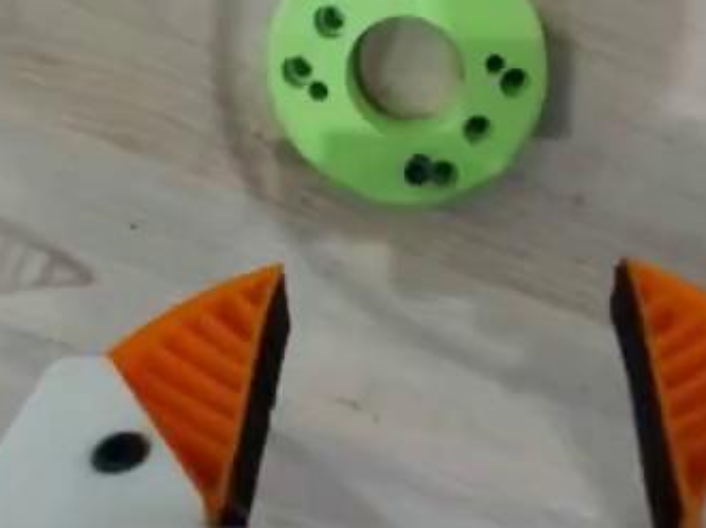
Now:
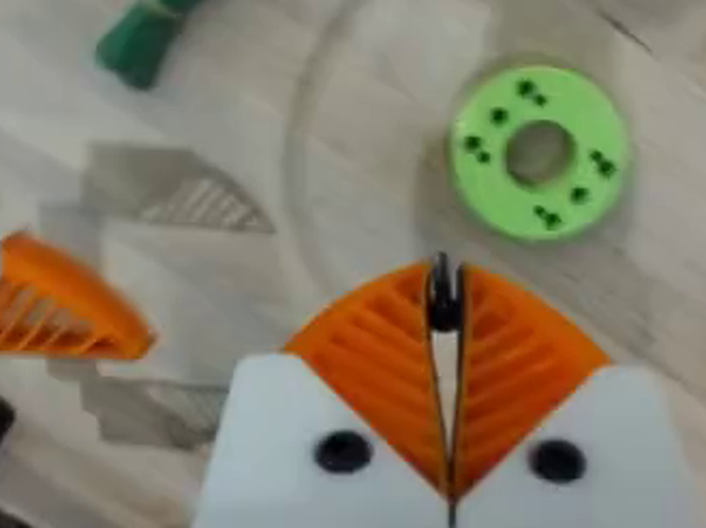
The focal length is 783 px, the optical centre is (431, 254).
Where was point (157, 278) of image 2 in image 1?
out of view
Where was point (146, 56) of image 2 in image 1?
out of view
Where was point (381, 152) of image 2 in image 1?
[194, 137]
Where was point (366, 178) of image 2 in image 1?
[187, 178]
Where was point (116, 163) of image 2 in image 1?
out of view
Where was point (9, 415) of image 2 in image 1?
out of view
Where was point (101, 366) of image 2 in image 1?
out of view
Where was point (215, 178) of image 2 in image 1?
out of view
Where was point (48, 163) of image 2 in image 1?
out of view
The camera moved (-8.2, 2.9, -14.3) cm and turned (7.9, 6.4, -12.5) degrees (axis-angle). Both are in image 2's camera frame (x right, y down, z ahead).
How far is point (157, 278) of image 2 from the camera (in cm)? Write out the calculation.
In image 1: out of view, so can't triangulate
Estimated depth: about 43.8 cm
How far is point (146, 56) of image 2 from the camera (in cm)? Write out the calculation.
In image 1: out of view, so can't triangulate
Estimated depth: about 38.9 cm
